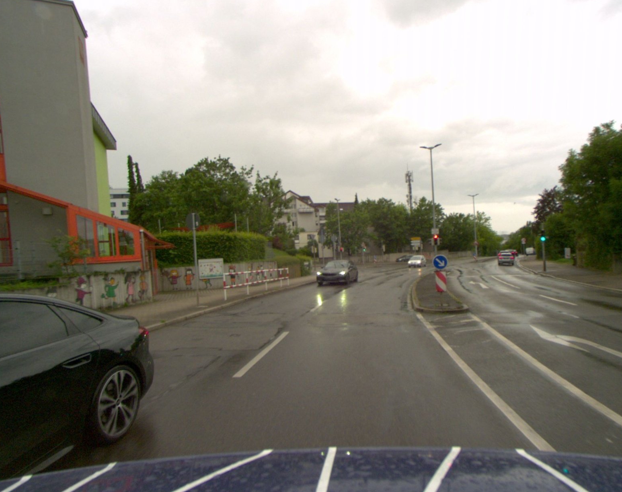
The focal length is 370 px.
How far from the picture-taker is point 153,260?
18742mm

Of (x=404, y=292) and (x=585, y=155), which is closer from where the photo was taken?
(x=404, y=292)

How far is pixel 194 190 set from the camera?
145ft

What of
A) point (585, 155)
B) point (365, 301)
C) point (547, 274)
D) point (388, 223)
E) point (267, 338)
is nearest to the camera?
point (267, 338)

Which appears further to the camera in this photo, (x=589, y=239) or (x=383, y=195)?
(x=383, y=195)

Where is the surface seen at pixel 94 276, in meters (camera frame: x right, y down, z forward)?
(-7.61, 1.11, 13.43)

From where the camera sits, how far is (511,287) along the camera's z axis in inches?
625

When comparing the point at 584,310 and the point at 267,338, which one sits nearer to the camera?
the point at 267,338

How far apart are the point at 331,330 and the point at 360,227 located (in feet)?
215

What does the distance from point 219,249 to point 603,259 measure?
2395 cm

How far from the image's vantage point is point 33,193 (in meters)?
14.9

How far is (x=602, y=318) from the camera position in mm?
8169

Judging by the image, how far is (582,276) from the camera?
62.2ft

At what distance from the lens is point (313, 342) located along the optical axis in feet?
24.3

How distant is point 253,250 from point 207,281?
14.6 ft

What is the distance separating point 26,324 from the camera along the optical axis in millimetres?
2882

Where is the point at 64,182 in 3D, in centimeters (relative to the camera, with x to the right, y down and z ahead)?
(-964, -246, 1524)

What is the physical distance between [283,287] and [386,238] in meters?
59.4

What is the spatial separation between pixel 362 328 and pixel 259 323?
3075mm

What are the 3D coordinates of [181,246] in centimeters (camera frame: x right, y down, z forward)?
(-715, 8, 2092)

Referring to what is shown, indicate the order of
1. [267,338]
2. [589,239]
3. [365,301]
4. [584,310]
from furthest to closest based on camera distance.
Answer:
[589,239] > [365,301] > [584,310] > [267,338]

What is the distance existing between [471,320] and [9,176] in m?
17.0

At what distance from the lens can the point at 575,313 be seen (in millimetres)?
9053
